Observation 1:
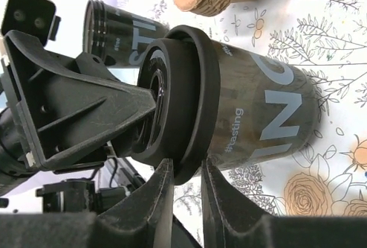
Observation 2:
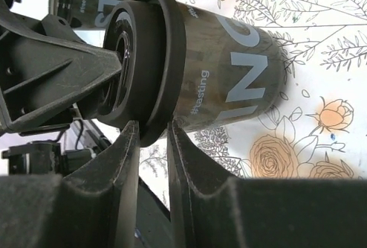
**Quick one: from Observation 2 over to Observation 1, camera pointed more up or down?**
Up

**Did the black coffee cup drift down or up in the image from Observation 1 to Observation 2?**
Up

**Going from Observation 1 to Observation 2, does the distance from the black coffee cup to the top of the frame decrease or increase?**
Decrease

